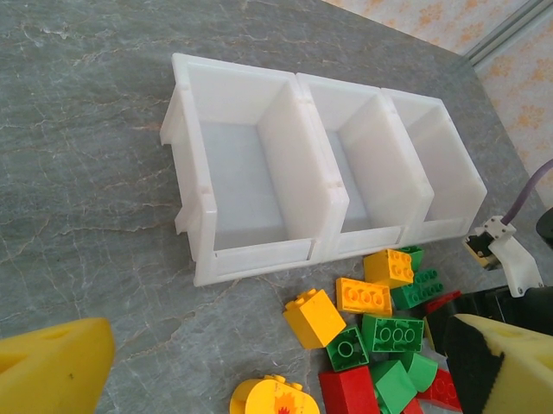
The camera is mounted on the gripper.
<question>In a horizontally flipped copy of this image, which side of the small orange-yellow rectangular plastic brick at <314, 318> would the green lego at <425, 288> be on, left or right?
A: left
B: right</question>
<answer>A</answer>
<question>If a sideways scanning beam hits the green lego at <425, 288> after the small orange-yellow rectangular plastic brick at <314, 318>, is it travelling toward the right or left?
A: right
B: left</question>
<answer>A</answer>
